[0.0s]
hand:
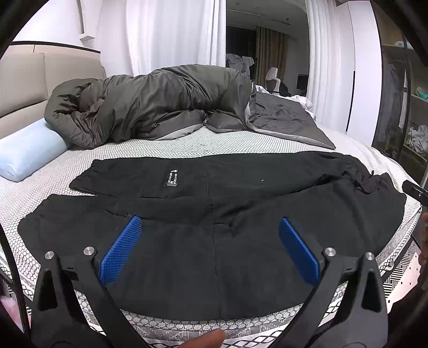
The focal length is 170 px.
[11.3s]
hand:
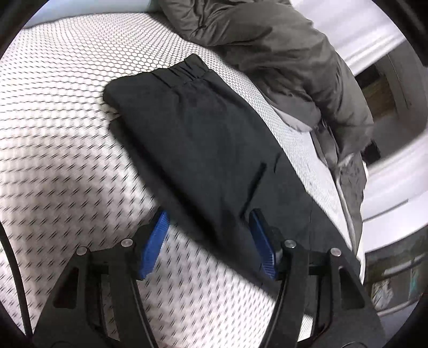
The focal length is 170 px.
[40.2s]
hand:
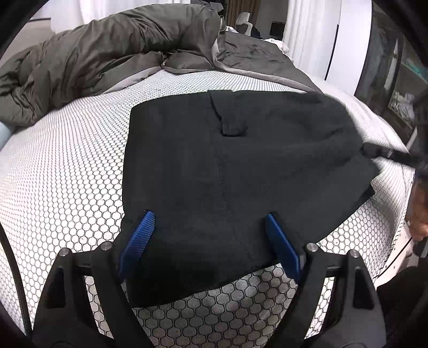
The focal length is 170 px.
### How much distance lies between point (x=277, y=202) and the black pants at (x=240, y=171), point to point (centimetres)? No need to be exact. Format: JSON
{"answer_cm": 5}

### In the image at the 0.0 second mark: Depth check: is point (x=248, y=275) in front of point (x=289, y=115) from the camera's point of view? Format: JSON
{"answer": true}

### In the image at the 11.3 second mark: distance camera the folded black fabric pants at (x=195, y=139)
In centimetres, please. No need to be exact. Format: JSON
{"answer_cm": 17}

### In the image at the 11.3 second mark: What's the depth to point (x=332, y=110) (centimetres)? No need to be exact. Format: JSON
{"answer_cm": 40}

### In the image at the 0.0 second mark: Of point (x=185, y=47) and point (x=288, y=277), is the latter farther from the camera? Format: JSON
{"answer": false}

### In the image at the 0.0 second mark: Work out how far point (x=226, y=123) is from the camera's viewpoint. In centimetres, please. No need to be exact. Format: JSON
{"answer_cm": 68}

